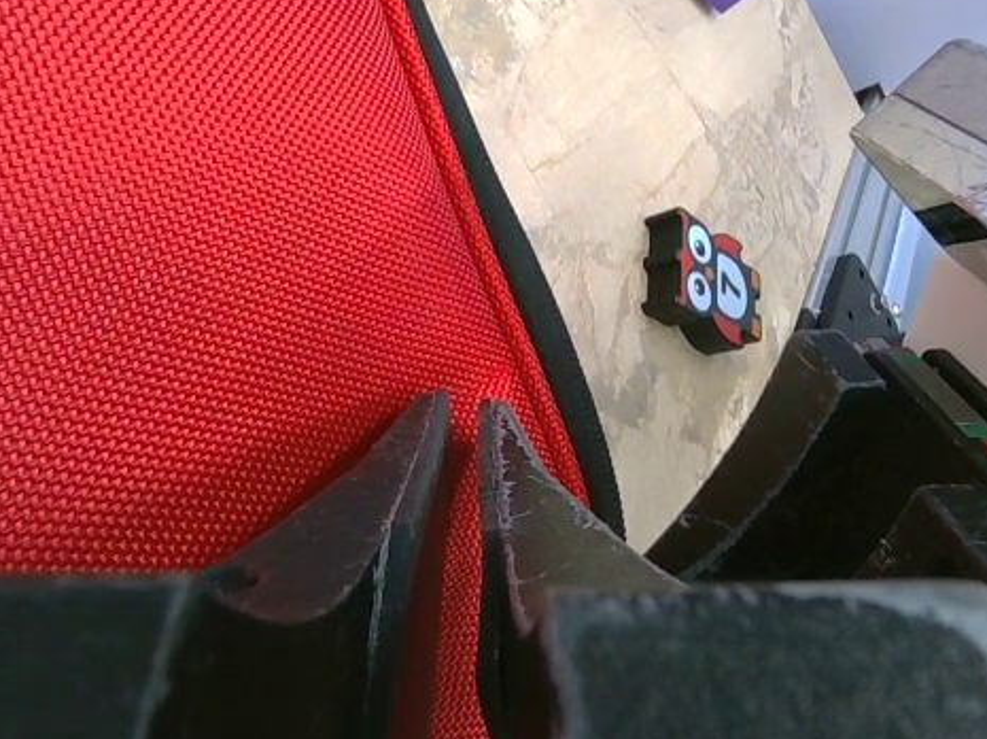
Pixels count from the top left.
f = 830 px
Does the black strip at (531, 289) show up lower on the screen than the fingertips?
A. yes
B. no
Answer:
B. no
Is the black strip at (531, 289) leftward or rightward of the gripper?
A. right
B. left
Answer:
A. right
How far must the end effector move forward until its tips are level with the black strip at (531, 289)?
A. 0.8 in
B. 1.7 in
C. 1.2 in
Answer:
C. 1.2 in
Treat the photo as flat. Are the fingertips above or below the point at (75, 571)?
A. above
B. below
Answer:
A. above
